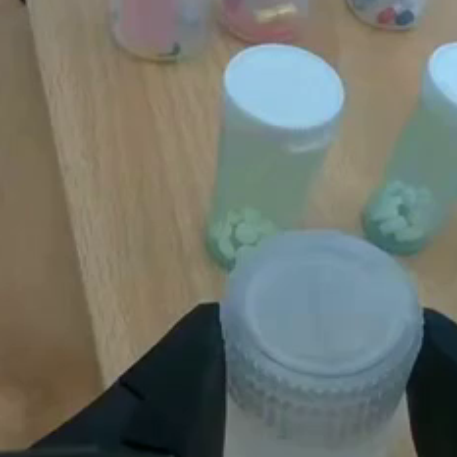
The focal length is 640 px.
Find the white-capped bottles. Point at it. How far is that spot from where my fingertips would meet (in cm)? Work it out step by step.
Where the fingertips would meet: at (325, 345), depth ≈ 11.0 cm
White-capped bottles: at (271, 150), depth ≈ 14.2 cm
Ahead = object depth − fingertip depth = 14.2 − 11.0 = 3.2 cm
Right of the fingertips ≈ -0.9 cm
Down from the fingertips ≈ -3.8 cm
Straight-line distance = √(ahead² + right² + down²) = √(3.2² + (-0.9)² + (-3.8)²) = 5.0 cm
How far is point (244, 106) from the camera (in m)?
0.136
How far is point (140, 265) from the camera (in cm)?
18.0
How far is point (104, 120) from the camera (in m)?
0.208
